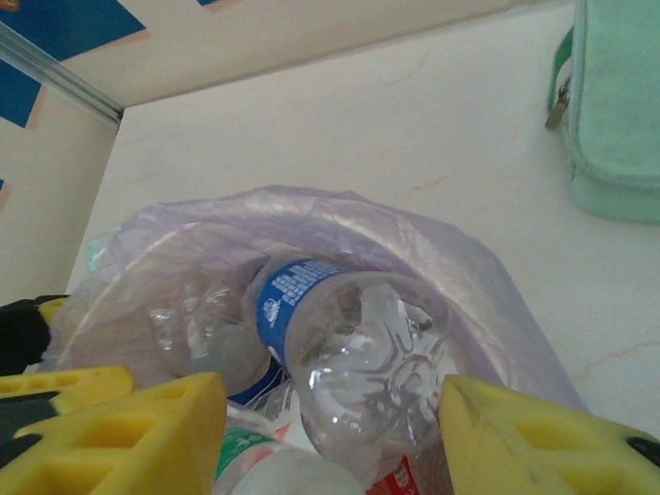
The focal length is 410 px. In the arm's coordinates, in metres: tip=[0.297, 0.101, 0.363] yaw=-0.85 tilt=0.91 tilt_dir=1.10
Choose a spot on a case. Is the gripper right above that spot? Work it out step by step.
Case: pixel (619, 113)
Spot straight below the gripper: (399, 395)
Error right in the image ~ 0.139 m
Error up in the image ~ 0.220 m
Image right, in the arm's axes = (cos(yaw), sin(yaw)) = (cos(-0.85), sin(-0.85)) = (0.660, -0.751)
Image up, in the arm's axes = (-sin(yaw), cos(yaw)) = (0.751, 0.660)
Move = error right * image right + error up * image up = 0.139 * (0.660, -0.751) + 0.220 * (0.751, 0.660) = (0.257, 0.041) m
Goal = tip + move = (0.297, 0.101) + (0.257, 0.041) = (0.554, 0.142) m
Distance to move = sqrt(0.257**2 + 0.041**2) = 0.260 m
Lined up (within 0.02 m)? 0.260 >= 0.02, so no
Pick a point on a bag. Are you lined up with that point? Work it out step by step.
Bag: pixel (309, 206)
Spot straight below the gripper: (399, 395)
Error right in the image ~ -0.036 m
Error up in the image ~ 0.078 m
Image right, in the arm's axes = (cos(yaw), sin(yaw)) = (cos(-0.85), sin(-0.85)) = (0.660, -0.751)
Image up, in the arm's axes = (-sin(yaw), cos(yaw)) = (0.751, 0.660)
Move = error right * image right + error up * image up = -0.036 * (0.660, -0.751) + 0.078 * (0.751, 0.660) = (0.035, 0.079) m
Goal = tip + move = (0.297, 0.101) + (0.035, 0.079) = (0.332, 0.180) m
Distance to move = sqrt(0.035**2 + 0.079**2) = 0.086 m
Lined up (within 0.02 m)? 0.086 >= 0.02, so no
